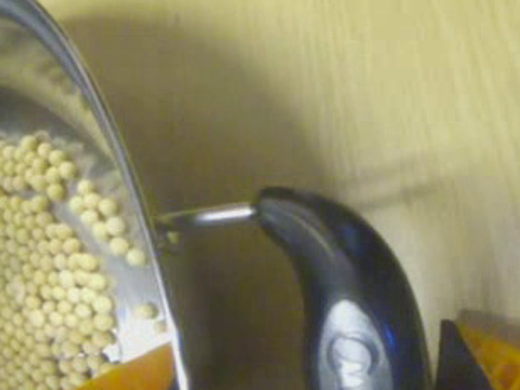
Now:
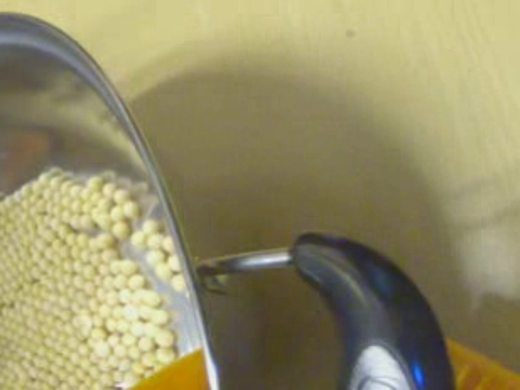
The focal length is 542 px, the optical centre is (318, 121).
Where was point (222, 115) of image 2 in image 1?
[154, 55]
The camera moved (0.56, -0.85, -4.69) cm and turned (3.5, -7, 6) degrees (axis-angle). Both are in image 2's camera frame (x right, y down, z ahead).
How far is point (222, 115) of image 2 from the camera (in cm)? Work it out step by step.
Same point in image 1: (154, 55)
Lens distortion: too large to triangulate
Estimated depth ≈ 28.1 cm
